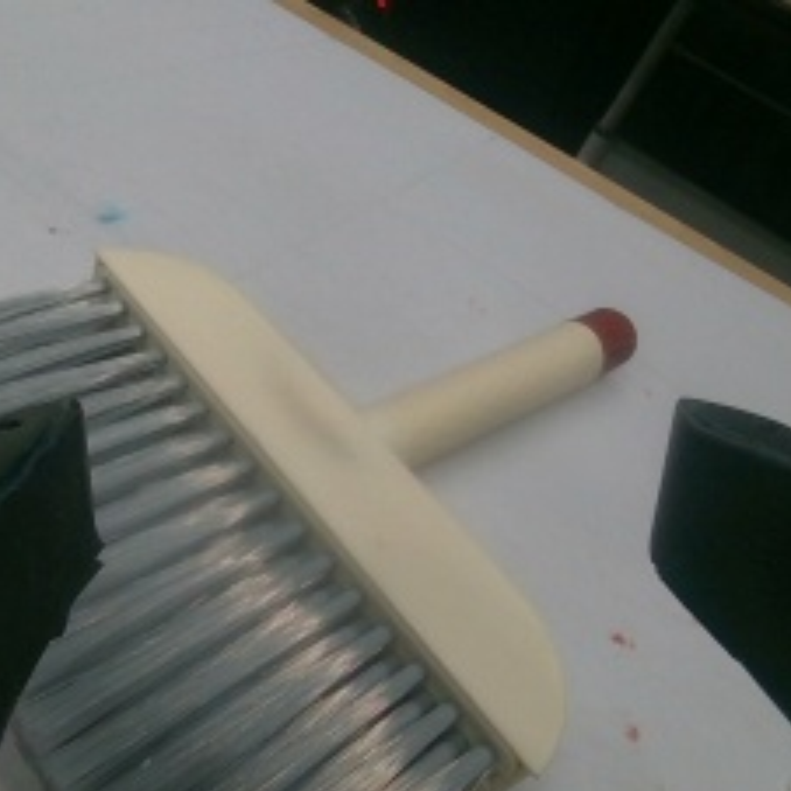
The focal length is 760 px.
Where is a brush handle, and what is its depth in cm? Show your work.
Location: (509, 383)
Edges: (490, 353), (519, 413)
Span in pixels = sqrt((519 - 490)**2 + (413 - 353)**2) = 67 px
True span ~ 2.1 cm
Depth = focal length * true span / span in pixels = 760 * 2.1 / 67 = 23.8 cm
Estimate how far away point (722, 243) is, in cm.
151.7
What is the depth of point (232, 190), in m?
0.293
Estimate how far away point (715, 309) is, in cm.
37.4
